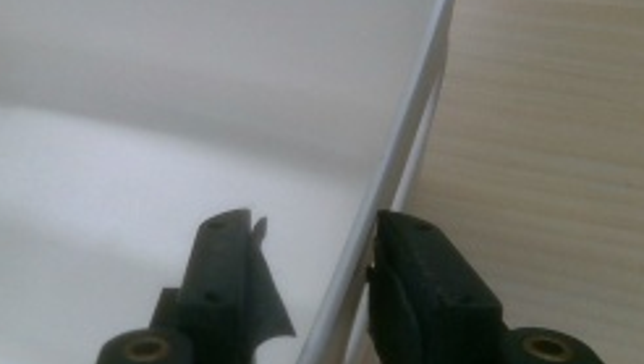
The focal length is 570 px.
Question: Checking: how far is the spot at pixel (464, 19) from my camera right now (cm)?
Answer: 31.3 cm, roughly.

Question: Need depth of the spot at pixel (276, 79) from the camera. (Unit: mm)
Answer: It's roughly 253 mm from the lens.

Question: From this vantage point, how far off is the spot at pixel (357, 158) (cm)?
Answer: 25.8 cm from the camera.

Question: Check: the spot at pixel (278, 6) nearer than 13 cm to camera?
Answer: no

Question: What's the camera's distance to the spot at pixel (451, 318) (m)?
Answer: Close to 0.073 m.

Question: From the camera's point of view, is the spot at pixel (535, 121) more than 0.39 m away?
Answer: no

